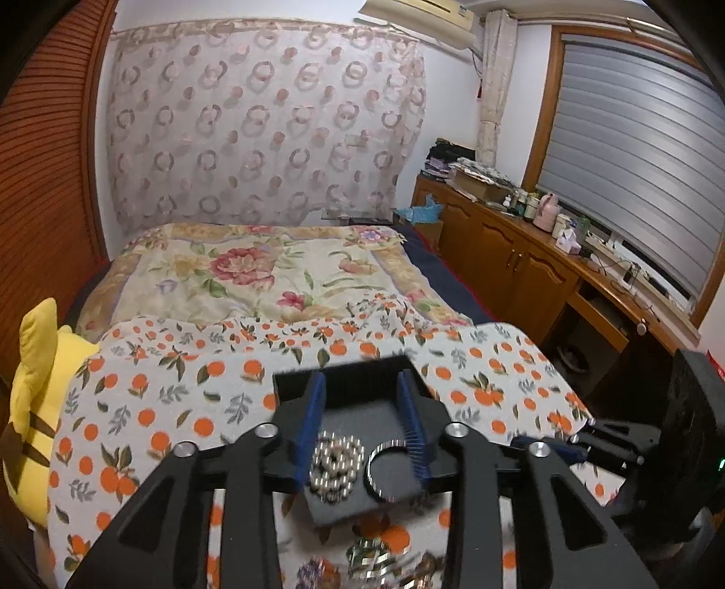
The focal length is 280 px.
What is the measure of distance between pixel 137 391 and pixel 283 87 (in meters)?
1.935

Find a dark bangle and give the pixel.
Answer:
(390, 471)

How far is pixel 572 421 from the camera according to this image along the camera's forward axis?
288mm

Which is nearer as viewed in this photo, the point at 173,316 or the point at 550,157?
the point at 173,316

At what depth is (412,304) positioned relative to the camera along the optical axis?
3.019 feet

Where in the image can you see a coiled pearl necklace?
[338, 471]

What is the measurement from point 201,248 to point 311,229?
54.4 cm

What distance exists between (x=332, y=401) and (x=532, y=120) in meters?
2.200

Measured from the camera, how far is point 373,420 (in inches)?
10.40

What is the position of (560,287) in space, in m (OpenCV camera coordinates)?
(0.973, -0.104, 1.115)

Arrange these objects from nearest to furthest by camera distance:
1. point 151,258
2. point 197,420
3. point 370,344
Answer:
point 197,420 < point 370,344 < point 151,258

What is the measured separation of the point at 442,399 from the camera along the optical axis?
30.0cm

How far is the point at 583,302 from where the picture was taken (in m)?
1.010

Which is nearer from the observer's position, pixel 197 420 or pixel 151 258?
pixel 197 420

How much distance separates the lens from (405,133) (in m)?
1.799

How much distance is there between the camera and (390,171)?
76.14 inches

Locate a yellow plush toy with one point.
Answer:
(32, 408)

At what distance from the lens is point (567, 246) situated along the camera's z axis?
1122mm

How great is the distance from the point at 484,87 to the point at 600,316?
184.9 centimetres

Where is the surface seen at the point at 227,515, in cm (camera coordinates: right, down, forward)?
(-3.1, 4.8, 4.6)
